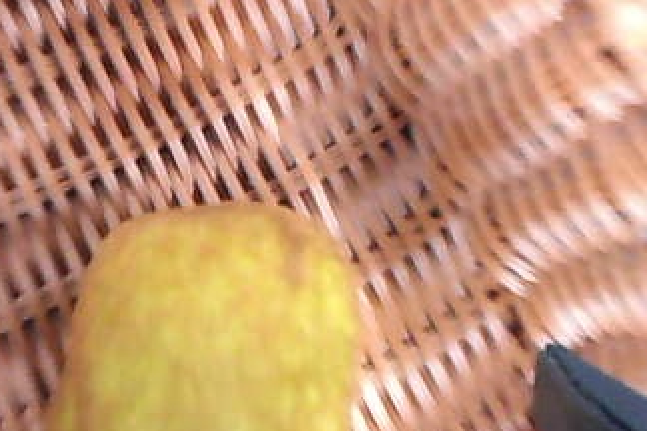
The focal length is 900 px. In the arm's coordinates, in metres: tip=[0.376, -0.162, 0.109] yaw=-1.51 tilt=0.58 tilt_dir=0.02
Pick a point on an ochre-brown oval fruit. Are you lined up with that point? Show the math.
Ochre-brown oval fruit: pixel (202, 408)
Spot straight below the gripper: (251, 374)
Gap right in the image ≈ -0.008 m
Gap up in the image ≈ -0.006 m
Image right, in the arm's axes = (cos(yaw), sin(yaw)) = (cos(-1.51), sin(-1.51)) = (0.061, -0.998)
Image up, in the arm's axes = (-sin(yaw), cos(yaw)) = (0.998, 0.061)
Move = gap right · image right + gap up · image up = -0.008 · (0.061, -0.998) + (-0.006) · (0.998, 0.061) = (-0.006, 0.008) m
New position = tip + move = (0.376, -0.162) + (-0.006, 0.008) = (0.370, -0.154) m
Distance to move = √((-0.006)² + 0.008²) = 0.010 m
Lined up (within 0.02 m)? 0.010 < 0.02, so yes
